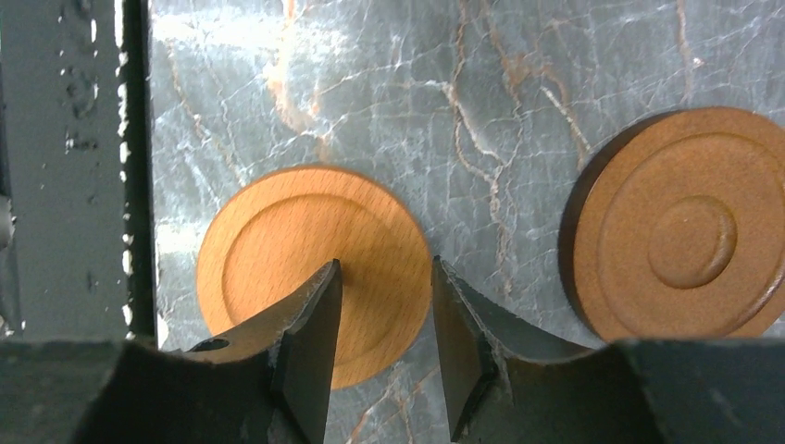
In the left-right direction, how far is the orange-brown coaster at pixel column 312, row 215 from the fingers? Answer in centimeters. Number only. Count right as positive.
-2.8

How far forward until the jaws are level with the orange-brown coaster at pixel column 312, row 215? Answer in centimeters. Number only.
1.5

